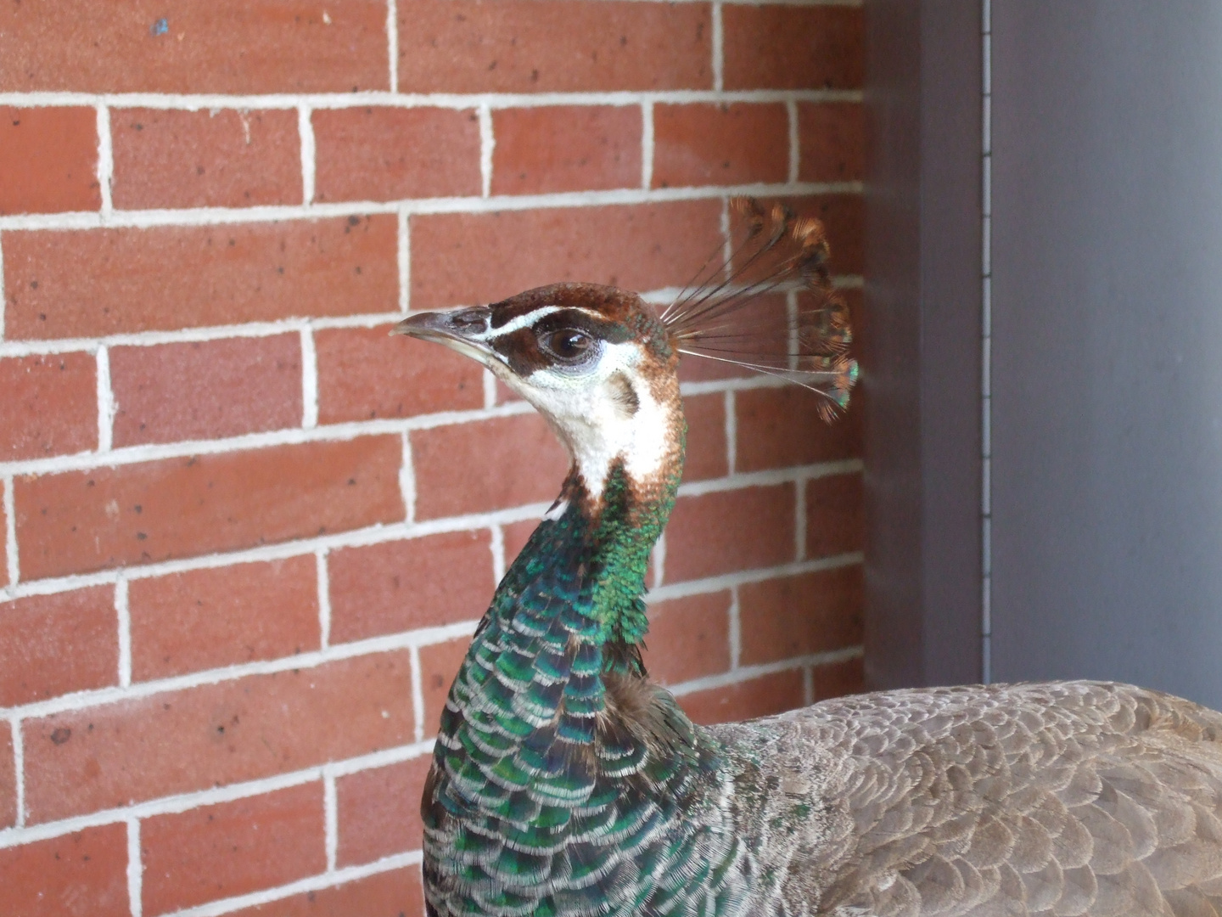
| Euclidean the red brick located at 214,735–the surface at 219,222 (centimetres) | 26 |
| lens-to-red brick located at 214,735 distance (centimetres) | 111 |
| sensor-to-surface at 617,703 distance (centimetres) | 86 |
